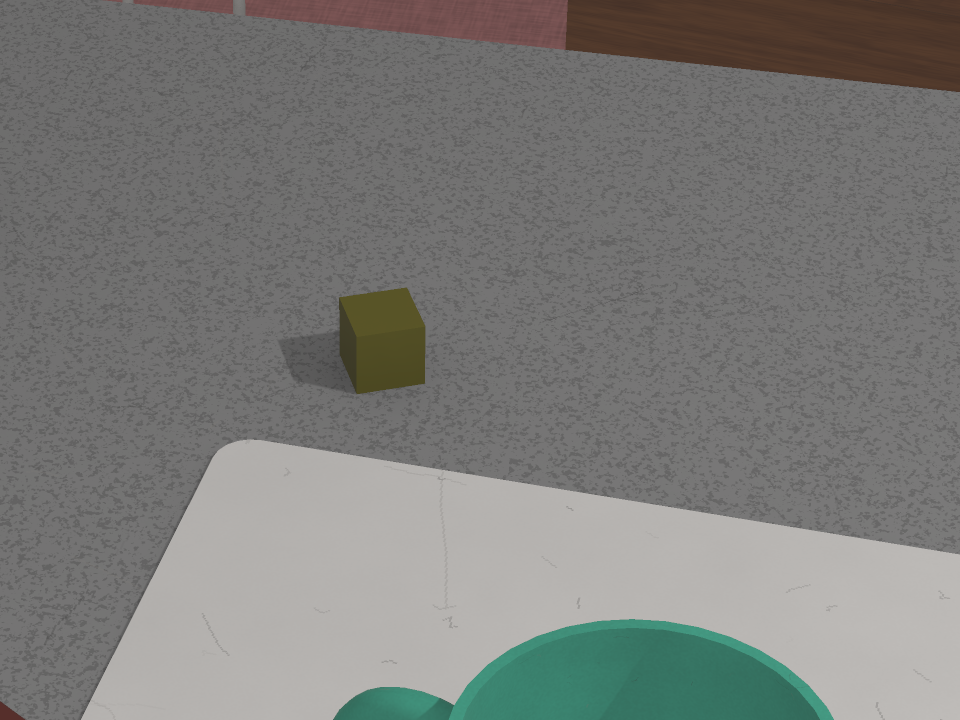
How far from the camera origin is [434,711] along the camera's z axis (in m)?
0.619

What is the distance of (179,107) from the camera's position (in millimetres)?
974

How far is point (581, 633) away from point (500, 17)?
1901mm

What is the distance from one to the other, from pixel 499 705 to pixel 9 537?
0.700ft

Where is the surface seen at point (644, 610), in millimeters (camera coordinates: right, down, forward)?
(45, 69, 762)

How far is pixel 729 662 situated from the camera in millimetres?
626

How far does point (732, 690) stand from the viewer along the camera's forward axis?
2.066 feet

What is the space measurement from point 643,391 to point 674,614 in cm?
10.4

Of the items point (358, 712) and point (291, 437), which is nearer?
point (358, 712)

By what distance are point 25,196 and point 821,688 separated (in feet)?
1.112

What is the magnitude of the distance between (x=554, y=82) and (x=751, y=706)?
409 millimetres

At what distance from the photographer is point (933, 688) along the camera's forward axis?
739 mm

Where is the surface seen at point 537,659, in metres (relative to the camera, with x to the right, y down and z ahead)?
(0.013, 0.068, 0.624)

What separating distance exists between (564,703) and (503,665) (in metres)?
0.027

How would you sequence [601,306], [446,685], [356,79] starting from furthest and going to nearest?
[356,79]
[601,306]
[446,685]

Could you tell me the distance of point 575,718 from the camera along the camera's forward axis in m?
0.641

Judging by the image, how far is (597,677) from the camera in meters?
0.635

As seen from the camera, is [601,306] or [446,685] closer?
[446,685]

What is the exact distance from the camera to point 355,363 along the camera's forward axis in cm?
83.6

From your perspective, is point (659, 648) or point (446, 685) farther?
point (446, 685)

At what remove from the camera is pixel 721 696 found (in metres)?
0.633

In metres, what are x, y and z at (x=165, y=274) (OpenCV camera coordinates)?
(-0.101, -0.028, 0.890)

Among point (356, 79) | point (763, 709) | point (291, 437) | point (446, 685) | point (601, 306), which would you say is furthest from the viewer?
point (356, 79)
